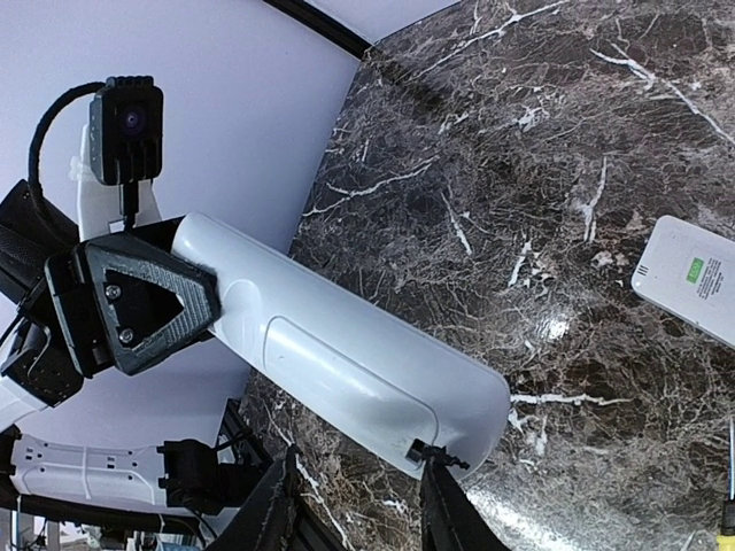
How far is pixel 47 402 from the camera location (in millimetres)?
243

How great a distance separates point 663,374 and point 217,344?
24.93 inches

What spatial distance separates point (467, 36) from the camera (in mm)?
429

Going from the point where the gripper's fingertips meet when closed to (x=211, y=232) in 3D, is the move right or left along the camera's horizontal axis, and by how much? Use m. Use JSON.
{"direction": "left", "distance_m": 0.056}

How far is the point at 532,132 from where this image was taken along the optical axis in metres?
0.32

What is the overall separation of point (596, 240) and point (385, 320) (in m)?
0.21

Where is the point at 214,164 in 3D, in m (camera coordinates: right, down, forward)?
(-0.233, -0.183, 0.599)

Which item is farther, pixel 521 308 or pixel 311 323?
pixel 521 308

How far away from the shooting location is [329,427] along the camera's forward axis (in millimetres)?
421

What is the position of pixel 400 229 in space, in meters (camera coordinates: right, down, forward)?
(0.048, -0.052, 0.428)

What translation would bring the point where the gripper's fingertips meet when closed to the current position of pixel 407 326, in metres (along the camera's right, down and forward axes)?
(0.014, -0.037, 0.020)

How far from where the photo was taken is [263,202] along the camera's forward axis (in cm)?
65.4

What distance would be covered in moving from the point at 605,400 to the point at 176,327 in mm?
247

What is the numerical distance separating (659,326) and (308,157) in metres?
0.62

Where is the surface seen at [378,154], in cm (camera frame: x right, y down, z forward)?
(2.9, -16.4, 51.1)

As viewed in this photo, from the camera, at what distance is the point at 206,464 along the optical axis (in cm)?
42.3

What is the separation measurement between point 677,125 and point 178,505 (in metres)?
0.62

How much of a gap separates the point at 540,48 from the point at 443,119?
13.9cm

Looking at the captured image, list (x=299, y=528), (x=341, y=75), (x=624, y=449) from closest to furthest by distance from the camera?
(x=624, y=449) → (x=299, y=528) → (x=341, y=75)

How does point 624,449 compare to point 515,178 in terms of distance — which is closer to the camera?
point 624,449

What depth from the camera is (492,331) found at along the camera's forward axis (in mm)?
298

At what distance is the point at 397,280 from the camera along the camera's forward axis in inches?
16.02

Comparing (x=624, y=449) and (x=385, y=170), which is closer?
(x=624, y=449)

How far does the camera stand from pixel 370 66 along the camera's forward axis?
0.62m

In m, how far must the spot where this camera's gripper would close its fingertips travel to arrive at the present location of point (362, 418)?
0.02

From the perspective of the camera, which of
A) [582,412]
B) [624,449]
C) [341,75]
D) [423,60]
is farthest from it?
[341,75]

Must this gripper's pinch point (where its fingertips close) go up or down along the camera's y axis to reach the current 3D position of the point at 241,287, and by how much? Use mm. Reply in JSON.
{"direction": "up", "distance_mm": 48}
